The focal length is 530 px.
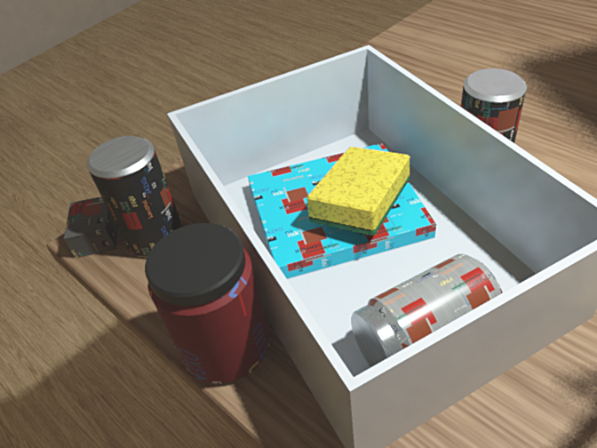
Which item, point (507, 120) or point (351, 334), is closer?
point (351, 334)

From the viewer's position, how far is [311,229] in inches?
22.18

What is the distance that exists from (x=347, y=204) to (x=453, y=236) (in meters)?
0.134

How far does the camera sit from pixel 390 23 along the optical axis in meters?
2.614

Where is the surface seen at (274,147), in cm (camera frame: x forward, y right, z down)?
(66.5, -3.0, -9.7)

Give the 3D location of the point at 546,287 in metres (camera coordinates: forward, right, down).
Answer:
(0.379, 0.183, 0.047)

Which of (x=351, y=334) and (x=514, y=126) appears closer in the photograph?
(x=351, y=334)

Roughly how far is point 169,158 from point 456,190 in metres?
1.559

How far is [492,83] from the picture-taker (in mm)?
554

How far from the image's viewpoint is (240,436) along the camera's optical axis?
3.928ft

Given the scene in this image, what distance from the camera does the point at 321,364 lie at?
14.64 inches

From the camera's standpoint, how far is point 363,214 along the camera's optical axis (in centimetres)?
51.0

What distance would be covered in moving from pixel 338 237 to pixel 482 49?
1.650 ft

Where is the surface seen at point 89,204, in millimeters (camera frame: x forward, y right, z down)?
(620, -241, -23)

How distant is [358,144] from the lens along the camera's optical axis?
2.293ft

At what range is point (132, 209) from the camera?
21.25 inches

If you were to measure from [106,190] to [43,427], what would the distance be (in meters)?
0.993

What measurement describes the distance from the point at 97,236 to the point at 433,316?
37.7 cm

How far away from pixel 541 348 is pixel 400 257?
0.531ft

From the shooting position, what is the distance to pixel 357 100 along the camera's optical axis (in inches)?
26.89
